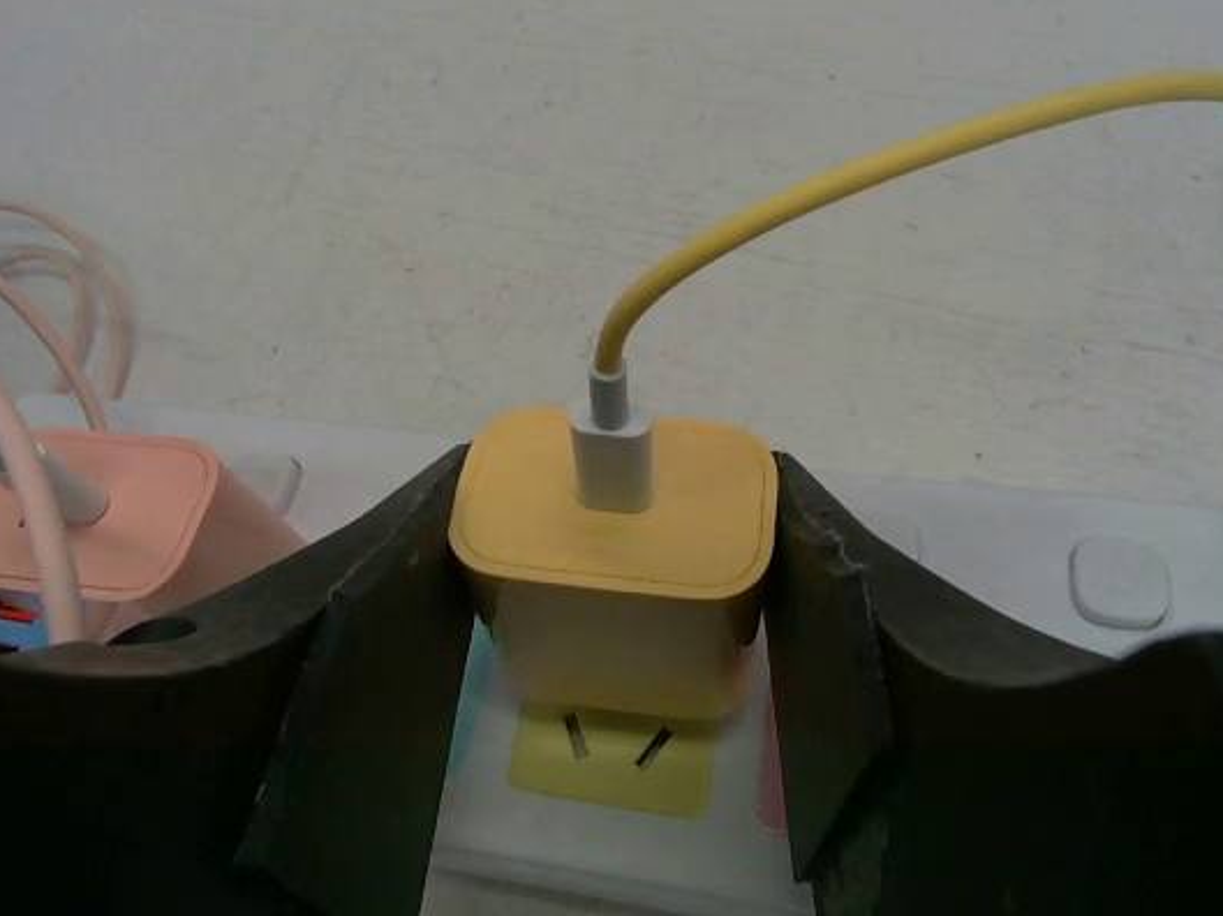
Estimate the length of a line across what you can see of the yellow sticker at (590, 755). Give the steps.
Physical size ≈ 3.9 cm
Endpoints: (514, 745), (712, 771)
Size in pixels = sqrt((712 - 514)^2 + (771 - 745)^2) = 200 px
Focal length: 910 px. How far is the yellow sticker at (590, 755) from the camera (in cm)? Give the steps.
Distance = focal length * physical size / size in pixels = 910 * 3.9 / 200 = 17.7 cm
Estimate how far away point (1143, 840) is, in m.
0.039
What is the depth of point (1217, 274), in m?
0.226
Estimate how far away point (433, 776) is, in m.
0.113
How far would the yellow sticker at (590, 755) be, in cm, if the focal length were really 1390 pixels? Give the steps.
Distance = focal length * physical size / size in pixels = 1390 * 3.9 / 200 = 27.1 cm
